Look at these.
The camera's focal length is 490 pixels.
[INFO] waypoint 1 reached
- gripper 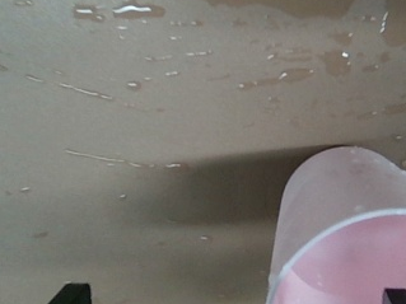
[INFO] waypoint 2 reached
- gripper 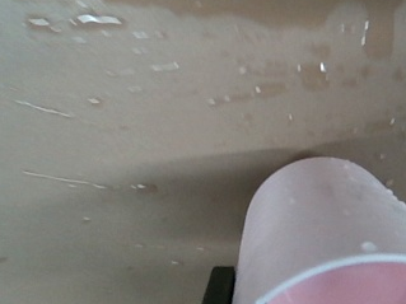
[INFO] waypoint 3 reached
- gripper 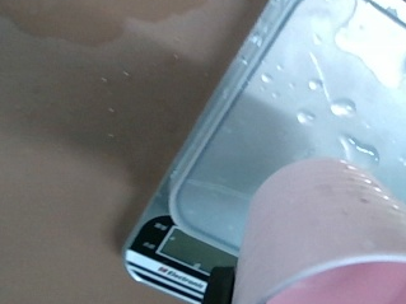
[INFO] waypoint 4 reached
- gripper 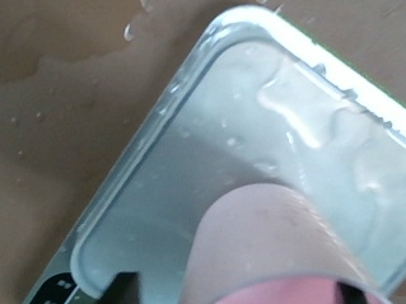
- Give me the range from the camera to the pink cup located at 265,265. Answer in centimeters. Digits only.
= 14.2
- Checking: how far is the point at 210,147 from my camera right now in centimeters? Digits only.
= 21.0
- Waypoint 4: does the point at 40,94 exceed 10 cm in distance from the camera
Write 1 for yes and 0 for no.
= 1
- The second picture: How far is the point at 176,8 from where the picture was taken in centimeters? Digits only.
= 18.4
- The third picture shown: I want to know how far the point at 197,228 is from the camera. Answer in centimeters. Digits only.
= 25.5
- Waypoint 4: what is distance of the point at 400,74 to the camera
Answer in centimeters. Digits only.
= 23.6
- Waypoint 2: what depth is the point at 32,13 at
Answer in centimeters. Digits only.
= 19.0
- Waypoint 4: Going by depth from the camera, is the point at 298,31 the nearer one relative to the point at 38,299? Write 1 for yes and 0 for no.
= 1
